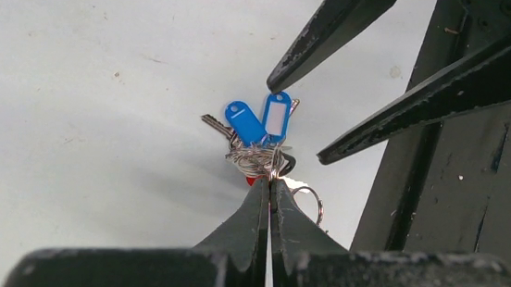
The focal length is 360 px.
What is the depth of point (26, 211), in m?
0.289
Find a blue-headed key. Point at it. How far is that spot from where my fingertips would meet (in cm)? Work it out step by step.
Where the fingertips would meet: pixel (269, 187), depth ≈ 14.9 cm
Blue-headed key: pixel (248, 128), depth ≈ 31.4 cm
Ahead = object depth - fingertip depth = 31.4 - 14.9 = 16.5 cm
Right of the fingertips ≈ -2.0 cm
Down from the fingertips ≈ -3.2 cm
Total distance = √(ahead² + right² + down²) = √(16.5² + (-2.0)² + (-3.2)²) = 16.9 cm
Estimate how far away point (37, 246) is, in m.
0.284
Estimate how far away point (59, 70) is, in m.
0.317
